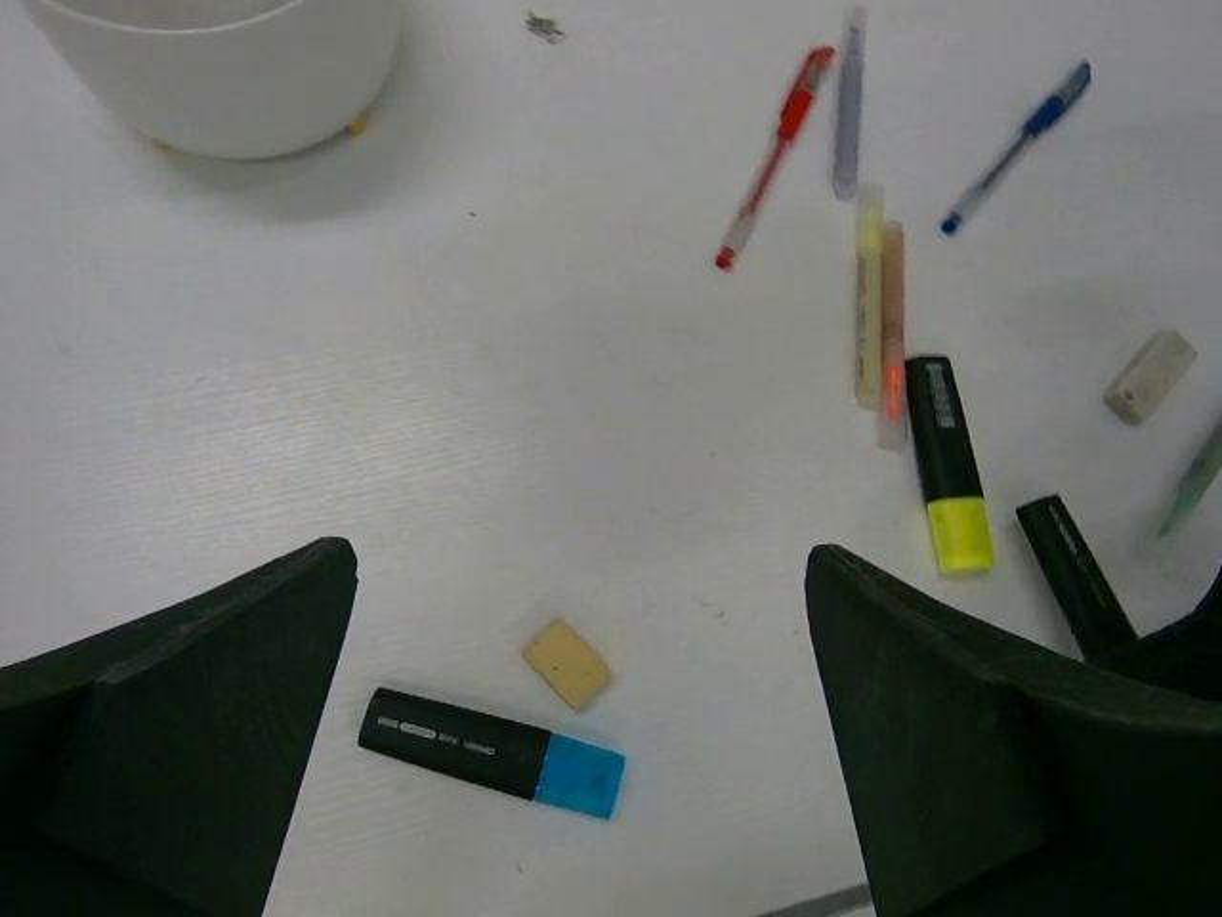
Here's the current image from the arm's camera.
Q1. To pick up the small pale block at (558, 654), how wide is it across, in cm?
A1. I'd say 2.2 cm.

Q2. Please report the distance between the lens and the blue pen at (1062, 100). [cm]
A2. The camera is 41.4 cm from the blue pen at (1062, 100).

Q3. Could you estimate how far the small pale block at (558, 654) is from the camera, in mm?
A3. Looks like 305 mm.

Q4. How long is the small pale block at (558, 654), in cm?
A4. 3.3 cm, roughly.

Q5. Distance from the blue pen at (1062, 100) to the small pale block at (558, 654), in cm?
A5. About 41.1 cm, straight-line.

